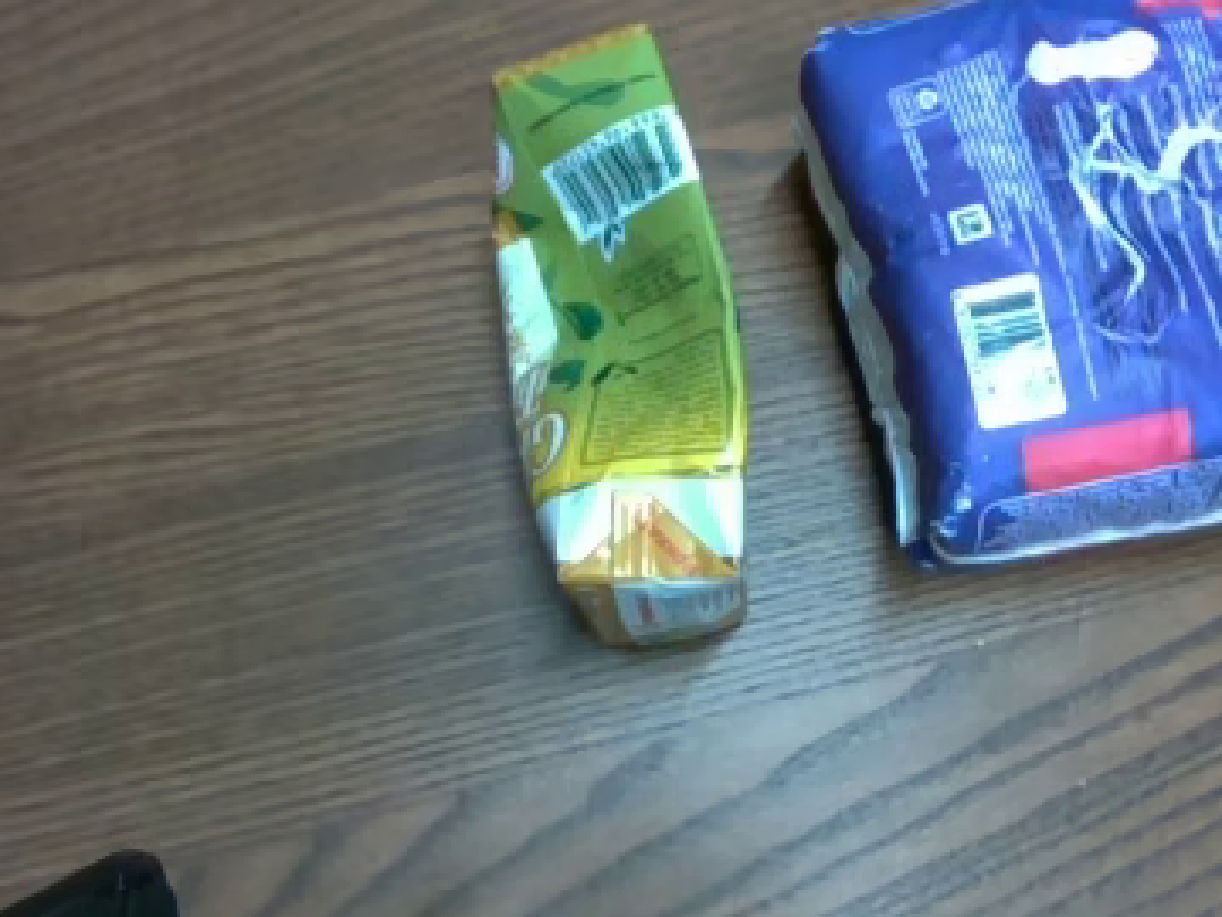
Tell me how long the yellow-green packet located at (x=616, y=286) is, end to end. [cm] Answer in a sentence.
Tip to tip, the yellow-green packet located at (x=616, y=286) measures about 13.6 centimetres.

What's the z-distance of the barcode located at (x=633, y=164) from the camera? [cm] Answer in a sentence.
Seen from the camera, the barcode located at (x=633, y=164) lies at a depth of 24.3 centimetres.

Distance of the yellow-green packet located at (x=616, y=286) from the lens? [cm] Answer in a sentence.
The estimated depth of the yellow-green packet located at (x=616, y=286) from the camera is 25.0 centimetres.

